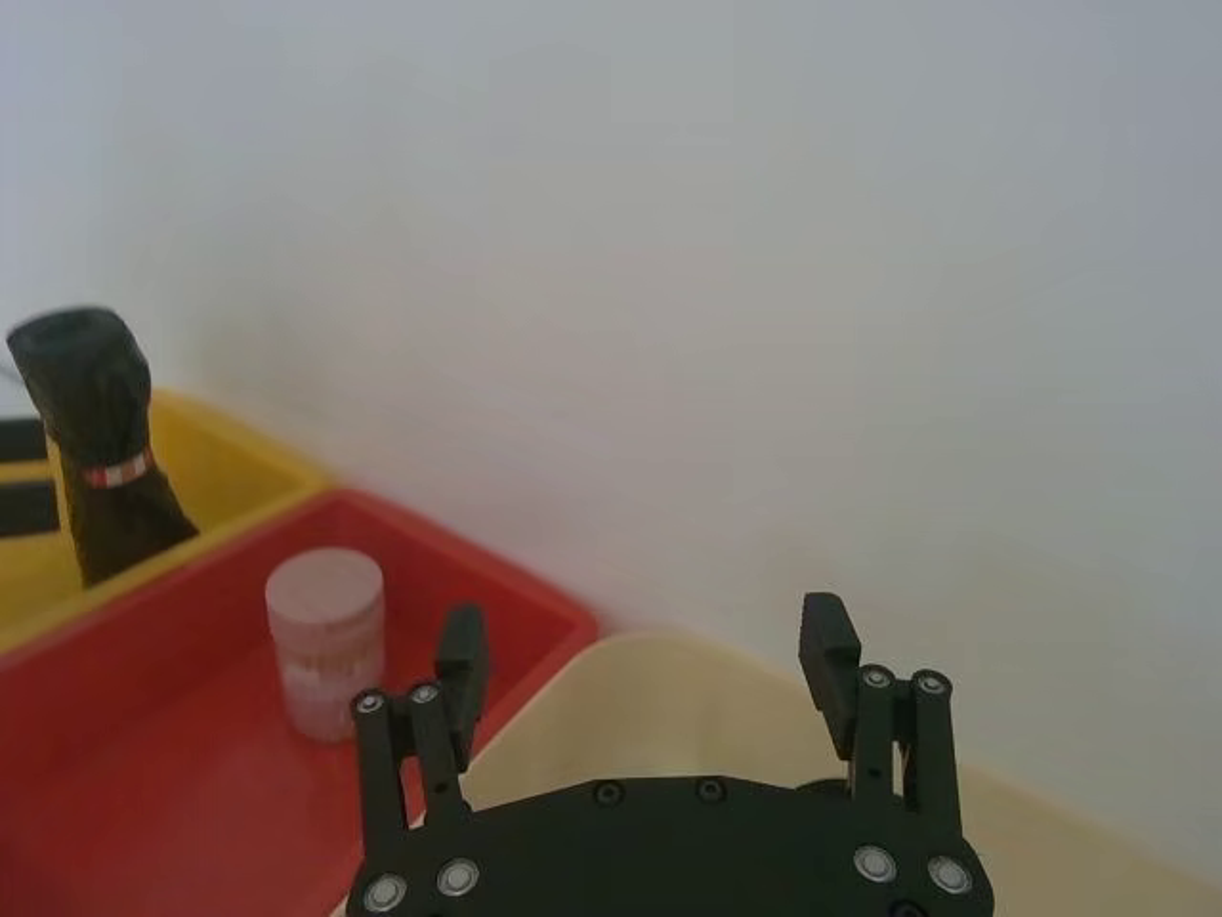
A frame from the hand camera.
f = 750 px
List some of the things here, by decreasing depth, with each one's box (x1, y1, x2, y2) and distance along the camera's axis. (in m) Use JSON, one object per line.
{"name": "yellow plastic bin", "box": [0, 390, 328, 655], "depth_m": 0.454}
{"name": "yellow plastic bin", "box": [462, 634, 1222, 917], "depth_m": 0.348}
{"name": "black wrapped bottle", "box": [8, 306, 197, 586], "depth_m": 0.332}
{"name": "red plastic bin", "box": [0, 491, 596, 917], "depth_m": 0.332}
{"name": "pink lidded jar", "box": [265, 548, 384, 741], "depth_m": 0.320}

